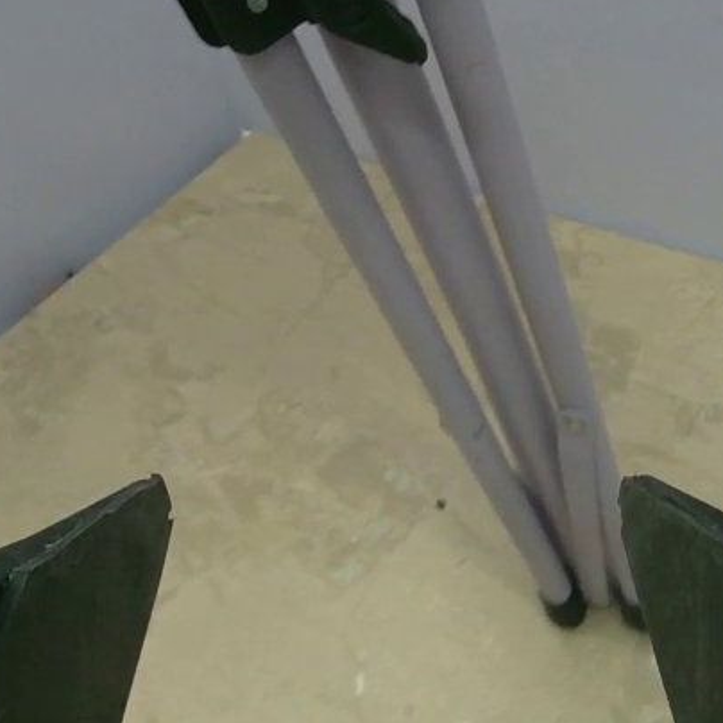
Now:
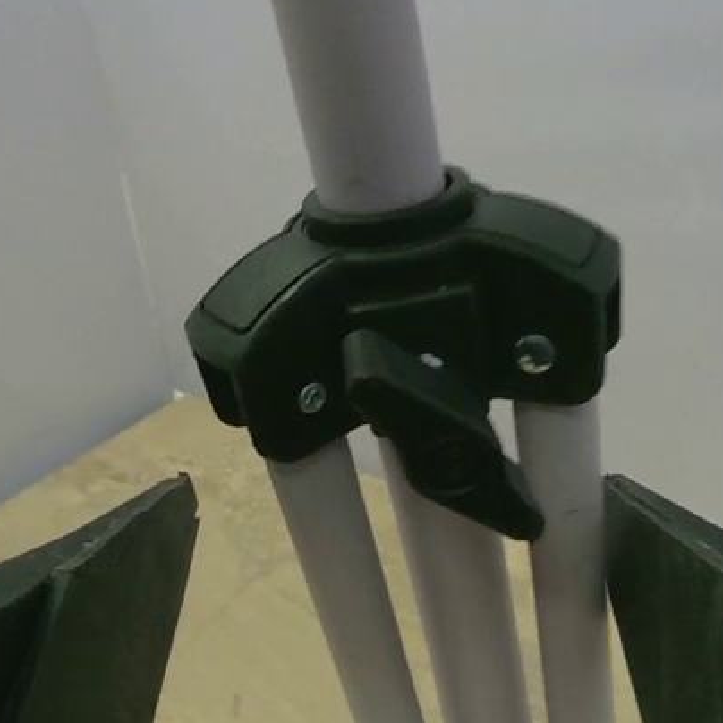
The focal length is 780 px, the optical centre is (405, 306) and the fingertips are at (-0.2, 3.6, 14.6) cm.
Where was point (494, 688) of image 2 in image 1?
[474, 263]
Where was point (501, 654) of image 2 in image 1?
[464, 212]
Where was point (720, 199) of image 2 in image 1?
out of view
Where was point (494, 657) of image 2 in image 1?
[459, 222]
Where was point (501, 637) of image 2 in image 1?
[459, 192]
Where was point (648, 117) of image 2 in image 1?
out of view
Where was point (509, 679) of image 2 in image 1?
[474, 238]
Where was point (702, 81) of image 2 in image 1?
out of view
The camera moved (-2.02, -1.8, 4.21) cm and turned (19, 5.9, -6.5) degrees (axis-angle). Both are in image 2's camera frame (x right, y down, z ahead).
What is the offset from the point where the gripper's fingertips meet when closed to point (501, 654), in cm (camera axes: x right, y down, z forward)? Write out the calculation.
Same point in image 1: (464, 212)
Lens distortion: small
Corrected for the turn = (464, 212) rotated by (-19, -5.9, 6.5) degrees = (379, 476)
Parallax in y = 476 - 654 = -178 px
Pixels from centre = 476 - 306 = 170 px
Depth = (focal length * move down - pixels from centre * move ahead) / parallax = (780 * (-1.8) - 170 * 4.21) / (-178) = (-1404 - 715.7) / (-178) = -2119.7 / (-178) = 11.9 cm
Right of the camera = (x - centre x) * depth / focal length = (501 - 405) * 11.9 / 780 = 1.5 cm
Down from the camera = (y - centre y) * depth / focal length = (654 - 306) * 11.9 / 780 = 5.3 cm
Offset = (right, down, depth) - fingertips = (1.5, 5.3, 11.9) - (-0.2, 3.6, 14.6) = (1.7, 1.7, -2.7) cm
Would closing now pinch that exact spot? maybe
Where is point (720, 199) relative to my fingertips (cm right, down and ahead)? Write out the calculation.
Same point in image 1: out of view, so can't triangulate
Depth by eye ~ 34.8 cm
Right of the camera = (x - centre x) * depth / focal length = (720 - 405) * 34.8 / 780 = 14.1 cm
Down from the camera = (y - centre y) * depth / focal length = (199 - 306) * 34.8 / 780 = -4.8 cm
Offset = (right, down, depth) - fingertips = (14.1, -4.8, 34.8) - (-0.2, 3.6, 14.6) = (14.3, -8.4, 20.2) cm
Would closing now pinch that exact spot? no
